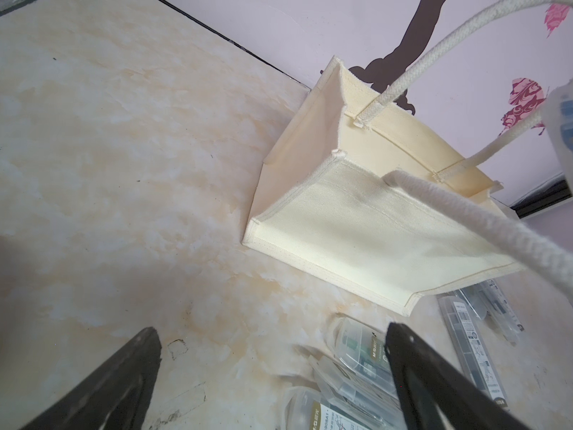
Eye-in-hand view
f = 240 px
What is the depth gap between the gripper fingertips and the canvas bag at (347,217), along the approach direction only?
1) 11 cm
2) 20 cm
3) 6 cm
1
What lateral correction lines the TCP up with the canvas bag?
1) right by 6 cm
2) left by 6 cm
1
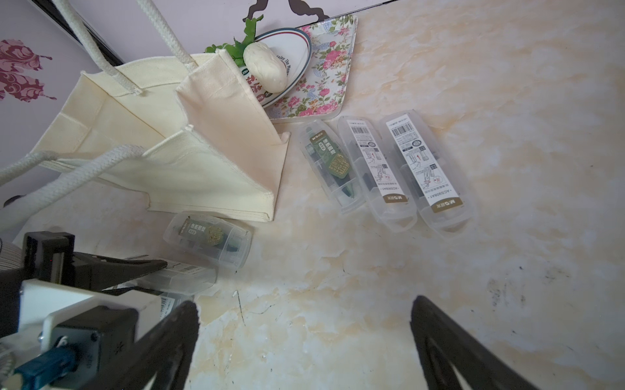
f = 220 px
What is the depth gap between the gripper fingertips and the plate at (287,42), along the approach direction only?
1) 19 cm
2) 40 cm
2
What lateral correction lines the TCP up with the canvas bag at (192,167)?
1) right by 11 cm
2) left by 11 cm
2
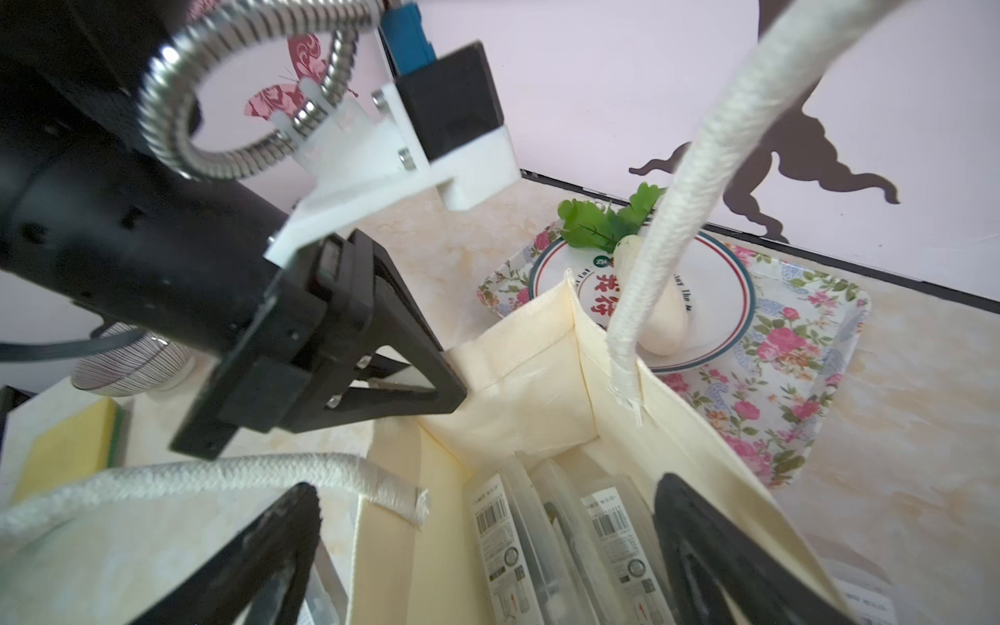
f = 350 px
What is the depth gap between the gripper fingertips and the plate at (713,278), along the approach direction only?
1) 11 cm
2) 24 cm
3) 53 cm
2
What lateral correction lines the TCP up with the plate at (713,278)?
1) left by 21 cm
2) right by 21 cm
2
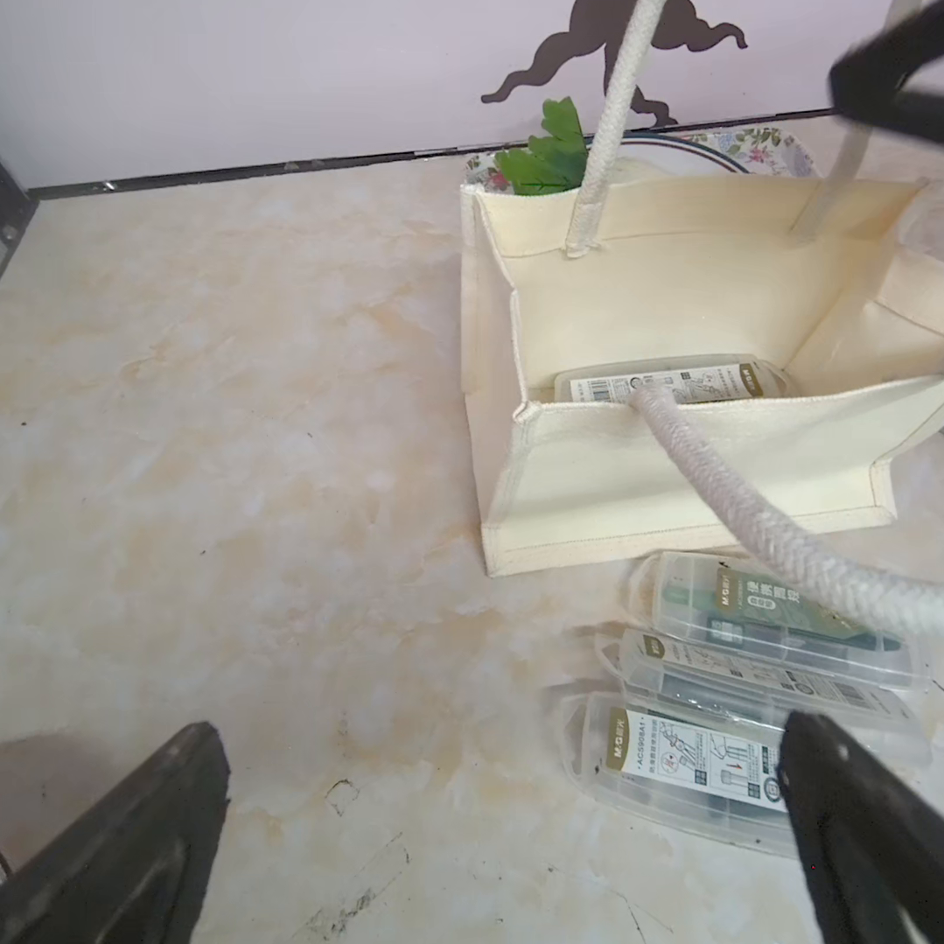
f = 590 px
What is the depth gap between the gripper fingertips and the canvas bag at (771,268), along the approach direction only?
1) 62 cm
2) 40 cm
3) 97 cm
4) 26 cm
4
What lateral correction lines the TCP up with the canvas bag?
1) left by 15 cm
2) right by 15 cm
2
